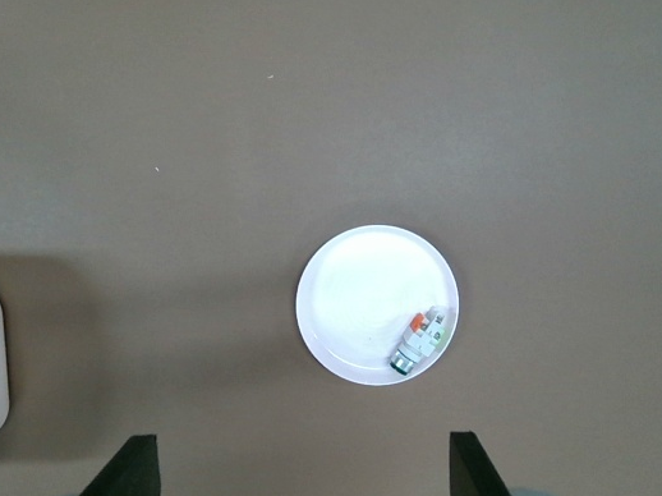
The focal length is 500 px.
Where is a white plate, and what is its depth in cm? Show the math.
Location: (377, 274)
Opposite edges: (297, 305), (458, 305)
Span in the image = 458 - 297 = 161 px
True span ≈ 18.3 cm
Distance from the camera = focal length · true span / span in the image = 500 · 18.3 / 161 = 56.8 cm
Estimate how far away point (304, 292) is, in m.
0.568
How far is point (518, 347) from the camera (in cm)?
57.9
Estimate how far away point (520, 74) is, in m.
0.548
